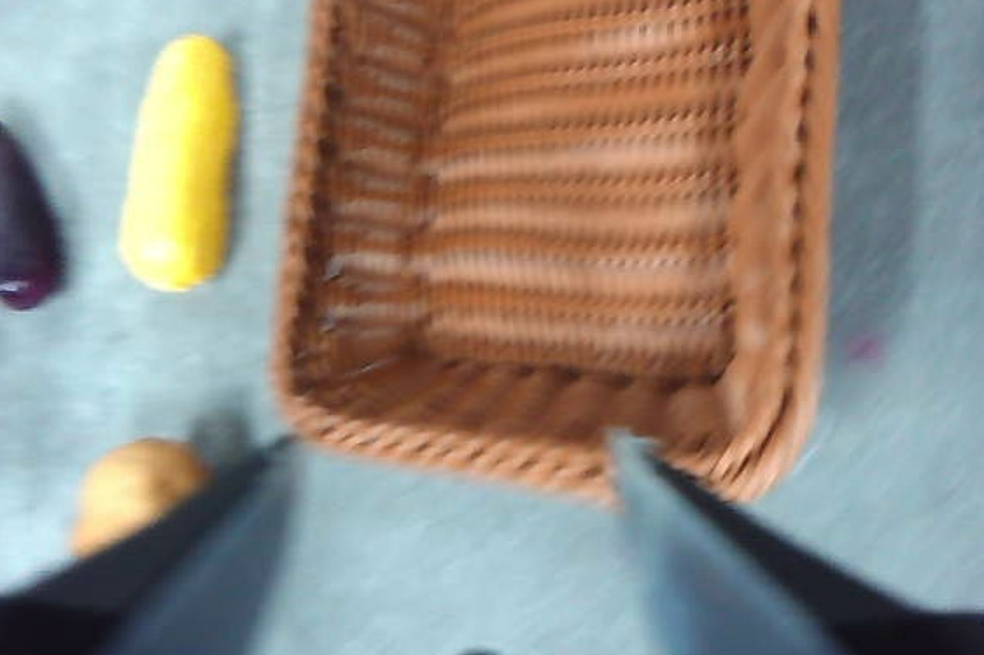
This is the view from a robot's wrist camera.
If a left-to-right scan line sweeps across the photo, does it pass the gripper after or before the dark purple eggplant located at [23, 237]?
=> After
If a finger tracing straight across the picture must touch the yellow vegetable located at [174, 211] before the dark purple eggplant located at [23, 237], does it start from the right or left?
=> Right
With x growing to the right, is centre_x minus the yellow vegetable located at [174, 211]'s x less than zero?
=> No
